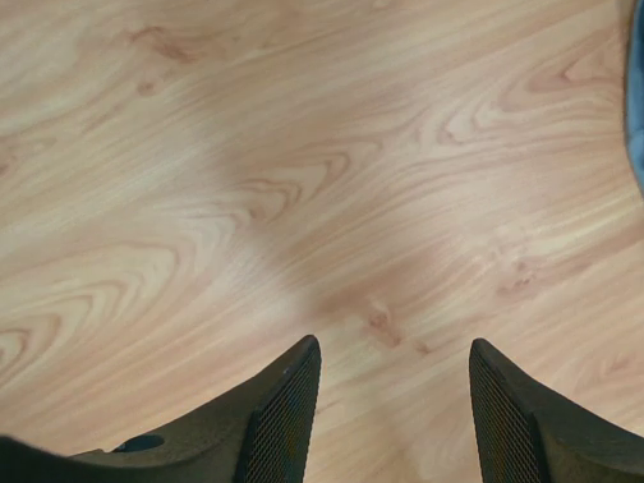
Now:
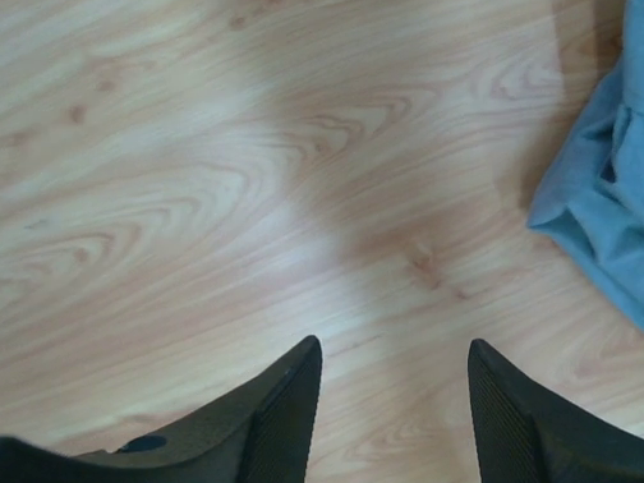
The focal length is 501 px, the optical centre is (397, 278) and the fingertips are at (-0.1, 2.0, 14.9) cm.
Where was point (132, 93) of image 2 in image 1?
[31, 175]
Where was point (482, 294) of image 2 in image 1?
[446, 346]
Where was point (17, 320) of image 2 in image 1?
out of view
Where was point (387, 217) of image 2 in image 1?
[337, 279]
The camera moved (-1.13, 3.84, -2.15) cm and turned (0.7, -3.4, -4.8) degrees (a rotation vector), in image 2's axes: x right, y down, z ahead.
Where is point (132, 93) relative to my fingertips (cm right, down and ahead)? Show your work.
Same point in image 1: (31, 175)
Lens distortion: small
Corrected for the turn = (31, 175) rotated by (-0.7, 3.4, 4.8) degrees = (85, 158)
Parallax in y = 158 − 93 = 65 px
Pixels from centre = 158 − 278 = -120 px
Depth = (focal length × move down − pixels from centre × move ahead) / parallax = (501 × 3.84 − (-120) × (-2.15)) / 65 = (1923.84 − 258) / 65 = 1665.84 / 65 = 25.6 cm
Right of the camera ≈ -13.8 cm
Down from the camera ≈ -9.5 cm
Offset = (right, down, depth) − fingertips = (-13.8, -9.5, 25.6) − (-0.1, 2.0, 14.9) = (-13.7, -11.5, 10.7) cm
Would the fingertips close on that exact spot? no
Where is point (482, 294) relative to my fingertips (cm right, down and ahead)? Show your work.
Same point in image 1: (446, 346)
Lens distortion: small
Corrected for the turn = (446, 346) rotated by (-0.7, 3.4, 4.8) degrees = (470, 358)
Parallax in y = 358 − 294 = 64 px
Pixels from centre = 358 − 278 = 80 px
Depth = (focal length × move down − pixels from centre × move ahead) / parallax = (501 × 3.84 − 80 × (-2.15)) / 64 = (1923.84 − (-172)) / 64 = 2095.84 / 64 = 32.7 cm
Right of the camera = (x − centre x) × depth / focal length = (482 − 397) × 32.7 / 501 = 5.5 cm
Down from the camera = (y − centre y) × depth / focal length = (294 − 278) × 32.7 / 501 = 1.0 cm
Offset = (right, down, depth) − fingertips = (5.5, 1.0, 32.7) − (-0.1, 2.0, 14.9) = (5.6, -1.0, 17.8) cm
Would the fingertips close on that exact spot? no
